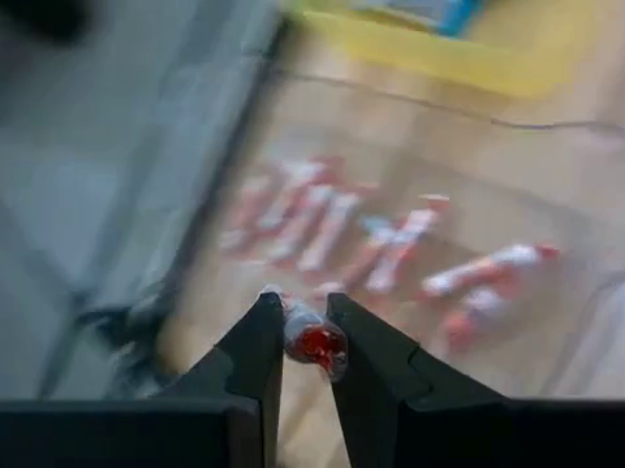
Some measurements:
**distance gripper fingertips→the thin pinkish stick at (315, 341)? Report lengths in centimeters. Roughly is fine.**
about 2 centimeters

